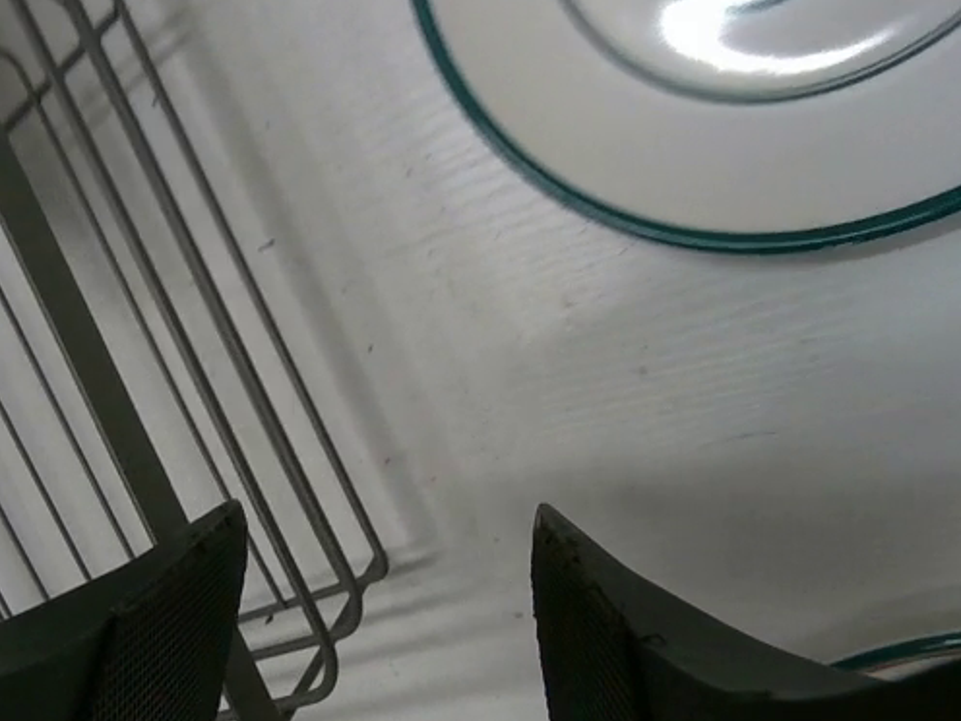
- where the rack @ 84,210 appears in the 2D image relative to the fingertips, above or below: Above.
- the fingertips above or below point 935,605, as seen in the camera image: Above.
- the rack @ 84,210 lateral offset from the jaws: Left 11.9 cm.
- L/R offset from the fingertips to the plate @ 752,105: Right 8.6 cm.
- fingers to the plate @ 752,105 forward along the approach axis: 9.4 cm.
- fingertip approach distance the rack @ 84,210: 15.9 cm.
